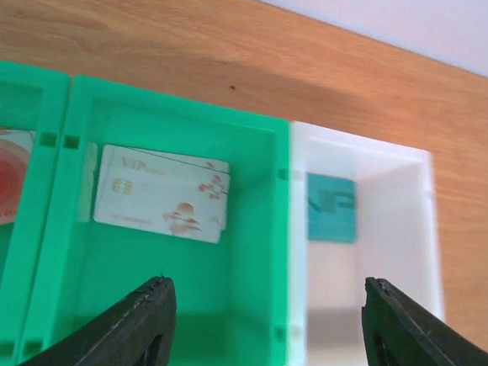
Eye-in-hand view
[request] Which horizontal direction in the frame leads the pale VIP card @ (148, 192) to the green bin @ (230, 282)?
[reply] right
[request] Determine whether the pale VIP card is down or up from the green bin @ (230, 282) in the image.
[reply] up
